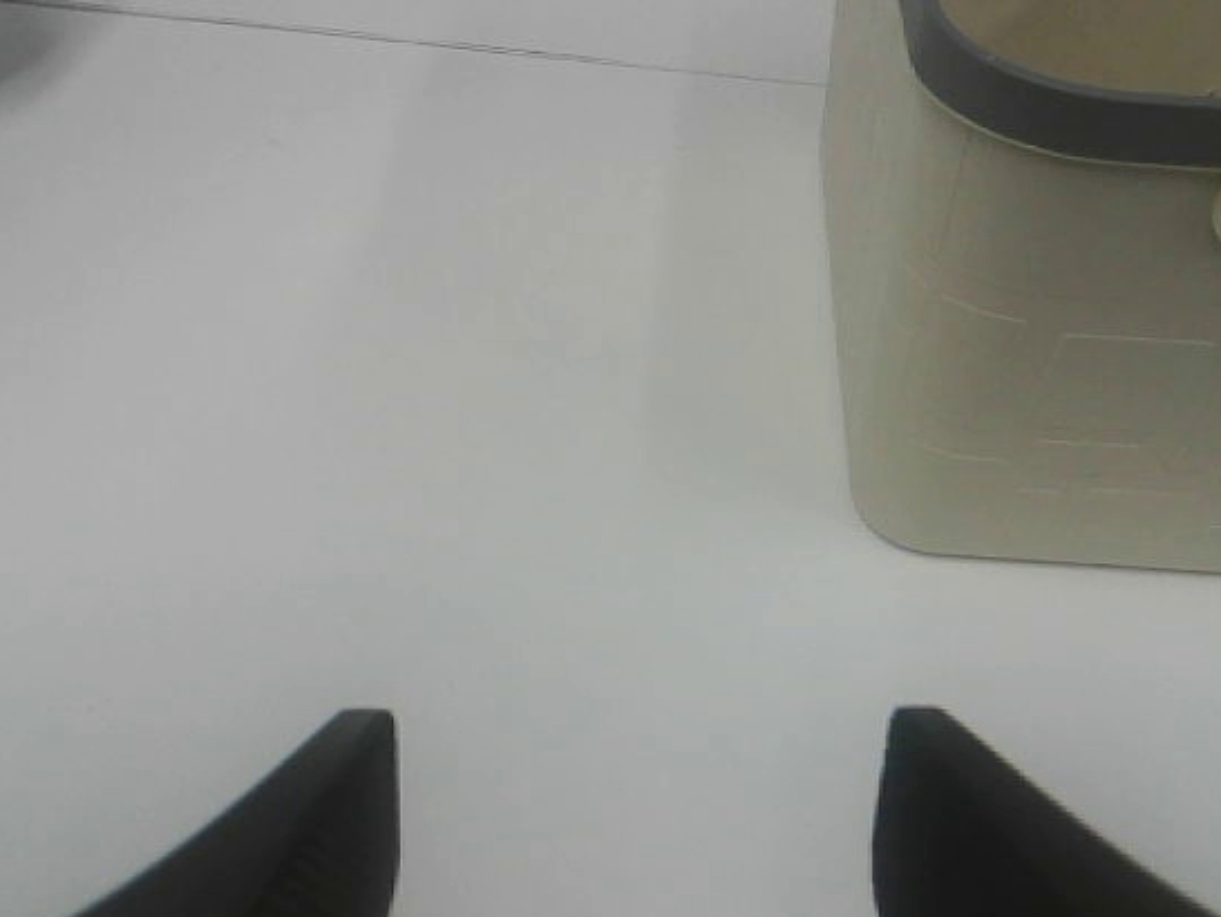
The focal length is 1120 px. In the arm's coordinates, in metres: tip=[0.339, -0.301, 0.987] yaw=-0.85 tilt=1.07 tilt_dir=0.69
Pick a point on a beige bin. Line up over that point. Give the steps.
Beige bin: pixel (1092, 269)
Where the gripper would land: below the image
Gap right in the image ≈ 0.142 m
Gap up in the image ≈ 0.208 m
Image right, in the arm's axes = (cos(yaw), sin(yaw)) = (cos(-0.85), sin(-0.85)) = (0.660, -0.751)
Image up, in the arm's axes = (-sin(yaw), cos(yaw)) = (0.751, 0.660)
Move = gap right × image right + gap up × image up = 0.142 × (0.660, -0.751) + 0.208 × (0.751, 0.660) = (0.250, 0.031) m
Target = tip + move = (0.339, -0.301) + (0.250, 0.031) = (0.589, -0.270) m
Length of the move = √(0.250² + 0.031²) = 0.252 m
Already lined up (within 0.02 m)? 0.252 ≥ 0.02, so no
